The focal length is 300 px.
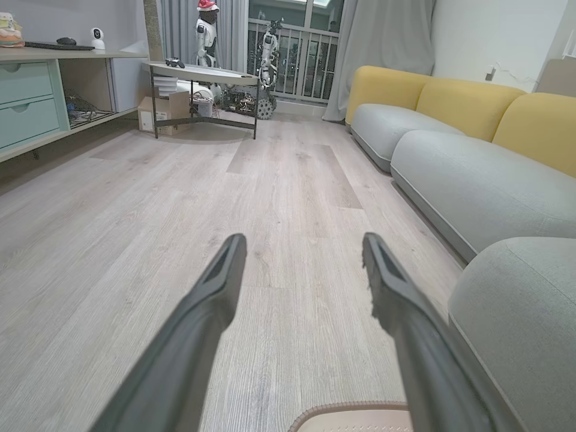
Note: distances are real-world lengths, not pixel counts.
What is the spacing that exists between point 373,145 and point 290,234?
1.25 meters

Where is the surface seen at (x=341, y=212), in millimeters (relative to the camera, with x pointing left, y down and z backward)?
(-250, -19, -1377)

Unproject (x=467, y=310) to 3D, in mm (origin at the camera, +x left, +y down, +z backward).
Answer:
(-400, 213, -628)

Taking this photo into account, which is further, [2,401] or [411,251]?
[411,251]

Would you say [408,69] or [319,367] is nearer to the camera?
[319,367]

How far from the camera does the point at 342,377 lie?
0.66 m

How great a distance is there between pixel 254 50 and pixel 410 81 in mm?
1885

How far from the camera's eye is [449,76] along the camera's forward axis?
2.72 meters

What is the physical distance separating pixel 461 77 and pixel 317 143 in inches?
59.20

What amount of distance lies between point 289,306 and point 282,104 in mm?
3221

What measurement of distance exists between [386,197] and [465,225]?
595 mm

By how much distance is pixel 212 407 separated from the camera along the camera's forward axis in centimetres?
56.7

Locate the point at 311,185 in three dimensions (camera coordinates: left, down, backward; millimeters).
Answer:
(-131, -170, -1625)

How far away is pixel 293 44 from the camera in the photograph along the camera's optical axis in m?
3.47

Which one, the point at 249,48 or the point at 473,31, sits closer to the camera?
the point at 473,31

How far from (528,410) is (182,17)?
11.932 ft

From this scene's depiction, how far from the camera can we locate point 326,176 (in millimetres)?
1772

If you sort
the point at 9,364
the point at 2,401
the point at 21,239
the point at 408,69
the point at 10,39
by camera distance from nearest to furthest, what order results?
1. the point at 2,401
2. the point at 9,364
3. the point at 21,239
4. the point at 10,39
5. the point at 408,69

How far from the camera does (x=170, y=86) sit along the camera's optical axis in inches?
80.46

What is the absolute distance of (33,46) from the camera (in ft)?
4.86

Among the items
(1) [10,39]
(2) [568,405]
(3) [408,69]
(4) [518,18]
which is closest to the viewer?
(2) [568,405]

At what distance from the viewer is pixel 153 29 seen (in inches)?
92.74

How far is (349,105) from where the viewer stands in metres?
2.91
